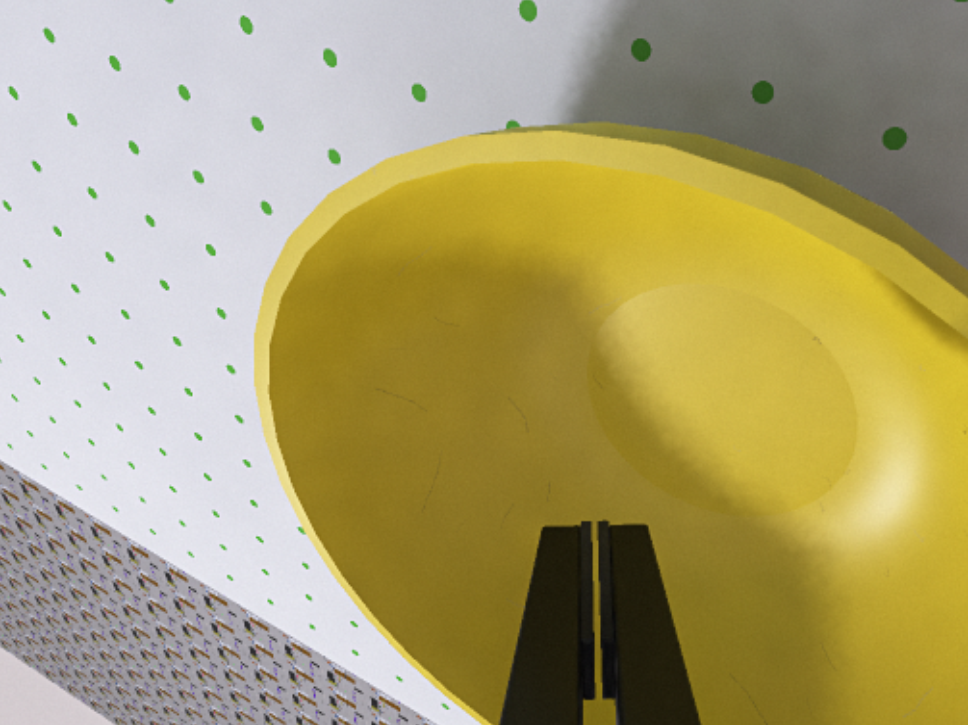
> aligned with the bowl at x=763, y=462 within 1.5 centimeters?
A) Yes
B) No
B
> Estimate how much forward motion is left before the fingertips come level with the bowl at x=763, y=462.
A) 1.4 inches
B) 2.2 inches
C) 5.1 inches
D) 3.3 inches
A
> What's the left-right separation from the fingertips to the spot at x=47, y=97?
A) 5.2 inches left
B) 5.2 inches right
A
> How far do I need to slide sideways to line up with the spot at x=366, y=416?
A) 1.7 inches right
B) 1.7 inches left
B
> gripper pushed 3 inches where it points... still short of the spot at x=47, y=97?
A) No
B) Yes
B
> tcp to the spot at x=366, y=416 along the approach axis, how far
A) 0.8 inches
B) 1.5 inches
B
